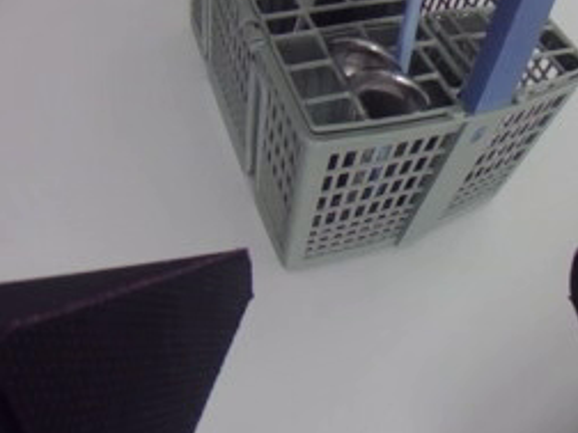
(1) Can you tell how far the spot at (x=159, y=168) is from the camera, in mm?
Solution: 301 millimetres.
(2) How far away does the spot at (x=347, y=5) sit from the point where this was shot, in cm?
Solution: 21 centimetres.
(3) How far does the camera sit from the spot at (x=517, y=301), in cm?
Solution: 28 centimetres.
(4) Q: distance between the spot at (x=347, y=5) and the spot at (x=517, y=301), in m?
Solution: 0.19 metres.
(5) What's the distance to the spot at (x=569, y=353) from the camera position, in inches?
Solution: 10 inches.
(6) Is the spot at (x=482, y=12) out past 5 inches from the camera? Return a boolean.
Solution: True
